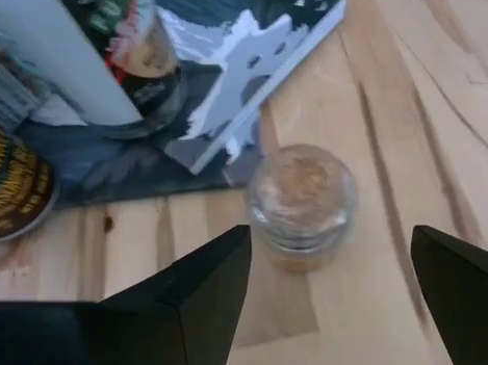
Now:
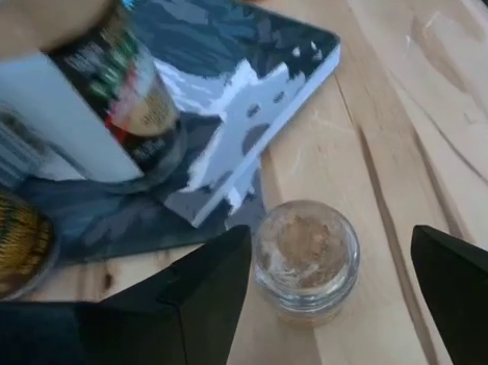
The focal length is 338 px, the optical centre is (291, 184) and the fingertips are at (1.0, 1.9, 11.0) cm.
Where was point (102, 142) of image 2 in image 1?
[102, 82]
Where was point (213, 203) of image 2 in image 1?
[212, 151]
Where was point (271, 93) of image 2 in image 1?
[272, 44]
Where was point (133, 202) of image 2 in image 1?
[132, 148]
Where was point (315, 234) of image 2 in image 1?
[313, 175]
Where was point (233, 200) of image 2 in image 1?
[232, 149]
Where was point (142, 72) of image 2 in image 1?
[142, 9]
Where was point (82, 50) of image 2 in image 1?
out of view
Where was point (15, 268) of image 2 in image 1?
[16, 206]
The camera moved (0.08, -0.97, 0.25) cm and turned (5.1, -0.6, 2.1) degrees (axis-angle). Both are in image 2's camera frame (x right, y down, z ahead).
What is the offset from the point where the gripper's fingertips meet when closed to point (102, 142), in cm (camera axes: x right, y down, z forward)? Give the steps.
In image 1: (102, 82)
Lens distortion: small, but the parallax is too slight for a reliable depth
Depth by eye ~ 13.7 cm
Right of the camera = (x - centre x) * depth / focal length = (102 - 291) * 13.7 / 338 = -7.7 cm
Down from the camera = (y - centre y) * depth / focal length = (142 - 184) * 13.7 / 338 = -1.7 cm
Offset = (right, down, depth) - fingertips = (-7.7, -1.7, 13.7) - (1.0, 1.9, 11.0) = (-8.7, -3.6, 2.7) cm
Between the fingers? no
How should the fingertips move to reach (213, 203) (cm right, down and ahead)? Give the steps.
In image 1: (212, 151)
Lens distortion: small
Corrected for the turn = (212, 151) rotated by (-5.1, 0.6, -2.1) degrees = (215, 184)
Disparity in y = 184 - 203 = -19 px
Pixels from centre = 184 - 184 = 0 px
Depth = (focal length * move down - pixels from centre * move ahead) / disparity = (338 * (-0.97) - 0 * 0.25) / (-19) = (-327.86 - 0) / (-19) = -327.86 / (-19) = 17.3 cm
Right of the camera = (x - centre x) * depth / focal length = (213 - 291) * 17.3 / 338 = -4.0 cm
Down from the camera = (y - centre y) * depth / focal length = (203 - 184) * 17.3 / 338 = 1.0 cm
Offset = (right, down, depth) - fingertips = (-4.0, 1.0, 17.3) - (1.0, 1.9, 11.0) = (-5.0, -0.9, 6.3) cm
Between the fingers? no
